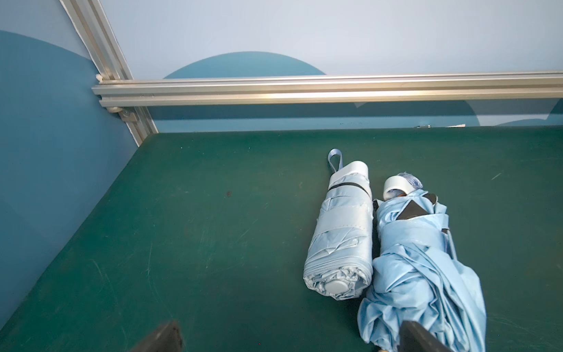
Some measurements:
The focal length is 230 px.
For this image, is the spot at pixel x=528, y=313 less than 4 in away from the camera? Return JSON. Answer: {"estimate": false}
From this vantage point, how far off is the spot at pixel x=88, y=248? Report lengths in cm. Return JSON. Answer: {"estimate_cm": 27.1}
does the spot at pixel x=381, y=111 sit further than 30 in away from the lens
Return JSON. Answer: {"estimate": false}
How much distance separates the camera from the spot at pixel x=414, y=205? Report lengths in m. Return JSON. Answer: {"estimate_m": 0.225}
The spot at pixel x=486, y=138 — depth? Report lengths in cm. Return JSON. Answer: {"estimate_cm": 38.2}
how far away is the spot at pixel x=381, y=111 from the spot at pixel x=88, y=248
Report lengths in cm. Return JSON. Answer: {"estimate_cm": 46.2}
